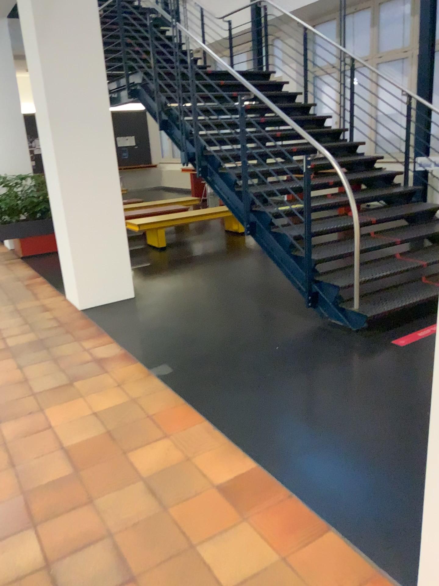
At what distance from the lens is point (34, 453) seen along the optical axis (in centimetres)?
255

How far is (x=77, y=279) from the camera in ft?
15.7

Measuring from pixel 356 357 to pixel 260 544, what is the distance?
183 centimetres

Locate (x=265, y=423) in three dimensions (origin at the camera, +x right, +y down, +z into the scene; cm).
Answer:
(26, 76, 269)

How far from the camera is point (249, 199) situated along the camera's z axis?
4.75m

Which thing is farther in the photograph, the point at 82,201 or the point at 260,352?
the point at 82,201

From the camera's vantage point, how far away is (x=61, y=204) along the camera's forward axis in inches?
183

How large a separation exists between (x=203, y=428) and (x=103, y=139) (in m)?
3.09

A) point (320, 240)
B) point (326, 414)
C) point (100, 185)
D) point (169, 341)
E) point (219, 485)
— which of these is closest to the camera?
point (219, 485)

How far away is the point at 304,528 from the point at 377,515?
311 millimetres

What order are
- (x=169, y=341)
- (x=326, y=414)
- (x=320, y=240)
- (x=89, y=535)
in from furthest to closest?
(x=320, y=240), (x=169, y=341), (x=326, y=414), (x=89, y=535)

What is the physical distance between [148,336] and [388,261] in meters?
2.24

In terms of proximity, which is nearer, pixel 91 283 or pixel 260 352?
pixel 260 352

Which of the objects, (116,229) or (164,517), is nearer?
(164,517)

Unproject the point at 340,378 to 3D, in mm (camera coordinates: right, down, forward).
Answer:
(794, 591, 3145)

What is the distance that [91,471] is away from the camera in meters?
2.37

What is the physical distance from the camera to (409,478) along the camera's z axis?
7.14ft

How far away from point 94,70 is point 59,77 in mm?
313

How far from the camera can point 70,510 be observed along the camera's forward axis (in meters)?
2.12

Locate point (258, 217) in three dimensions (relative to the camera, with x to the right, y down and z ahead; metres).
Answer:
(0.39, -0.67, 4.73)

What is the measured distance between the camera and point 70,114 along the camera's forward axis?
445 centimetres

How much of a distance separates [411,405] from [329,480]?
0.84m

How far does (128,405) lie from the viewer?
117 inches
